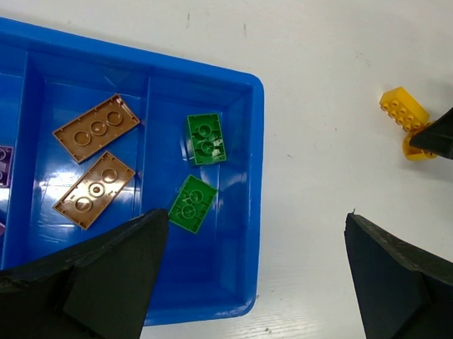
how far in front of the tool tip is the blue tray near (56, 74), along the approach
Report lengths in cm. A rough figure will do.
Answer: 15 cm
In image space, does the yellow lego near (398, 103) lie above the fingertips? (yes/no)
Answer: Yes
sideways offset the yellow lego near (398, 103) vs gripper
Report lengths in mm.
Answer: Right by 177 mm
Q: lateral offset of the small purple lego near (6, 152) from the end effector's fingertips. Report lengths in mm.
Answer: Left by 196 mm
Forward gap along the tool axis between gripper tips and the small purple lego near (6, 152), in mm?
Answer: 93 mm
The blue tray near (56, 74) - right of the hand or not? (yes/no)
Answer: No
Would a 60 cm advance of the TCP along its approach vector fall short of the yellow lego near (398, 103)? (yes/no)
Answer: No
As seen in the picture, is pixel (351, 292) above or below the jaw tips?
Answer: Below
